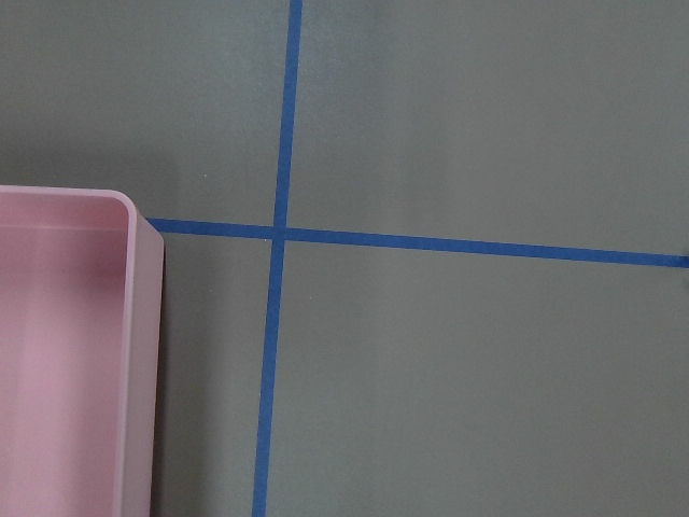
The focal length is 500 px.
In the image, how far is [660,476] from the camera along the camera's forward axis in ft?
1.341

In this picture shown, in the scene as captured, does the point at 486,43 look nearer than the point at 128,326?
No

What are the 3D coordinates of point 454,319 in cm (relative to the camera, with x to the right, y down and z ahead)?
(8.8, 5.0, 40.0)

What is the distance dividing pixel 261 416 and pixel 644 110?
410mm

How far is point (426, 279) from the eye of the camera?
400 millimetres

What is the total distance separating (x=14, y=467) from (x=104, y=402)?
77 mm

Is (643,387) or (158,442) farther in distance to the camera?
(643,387)

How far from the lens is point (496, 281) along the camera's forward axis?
0.406 meters

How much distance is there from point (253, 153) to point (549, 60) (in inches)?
10.33

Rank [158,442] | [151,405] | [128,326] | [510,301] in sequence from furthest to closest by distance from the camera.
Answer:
[510,301] > [158,442] > [151,405] > [128,326]

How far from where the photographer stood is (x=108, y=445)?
0.365 metres

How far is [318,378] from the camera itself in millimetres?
386

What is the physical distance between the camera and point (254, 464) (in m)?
0.377

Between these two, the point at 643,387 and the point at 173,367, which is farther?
the point at 643,387

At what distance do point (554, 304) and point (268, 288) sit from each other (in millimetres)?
234

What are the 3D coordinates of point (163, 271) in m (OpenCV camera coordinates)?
(-0.139, 0.012, 0.379)

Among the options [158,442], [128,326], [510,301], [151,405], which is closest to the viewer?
[128,326]

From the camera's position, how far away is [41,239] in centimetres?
37.0

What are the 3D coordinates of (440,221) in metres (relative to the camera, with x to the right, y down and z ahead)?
(0.077, -0.029, 0.404)

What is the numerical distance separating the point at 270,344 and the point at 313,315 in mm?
40

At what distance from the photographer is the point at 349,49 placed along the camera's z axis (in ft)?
1.333

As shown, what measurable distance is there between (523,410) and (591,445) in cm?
6.4

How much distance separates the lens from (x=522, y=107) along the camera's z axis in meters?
0.418
